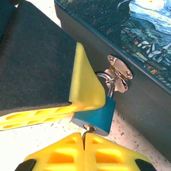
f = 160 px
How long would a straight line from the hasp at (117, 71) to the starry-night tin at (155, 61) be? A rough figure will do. ~3 cm
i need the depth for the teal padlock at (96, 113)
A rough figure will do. ~10 cm
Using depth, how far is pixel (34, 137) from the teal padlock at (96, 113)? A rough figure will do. ~10 cm
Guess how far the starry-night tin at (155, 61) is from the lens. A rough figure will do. ~11 cm
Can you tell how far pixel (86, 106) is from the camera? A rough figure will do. ~9 cm
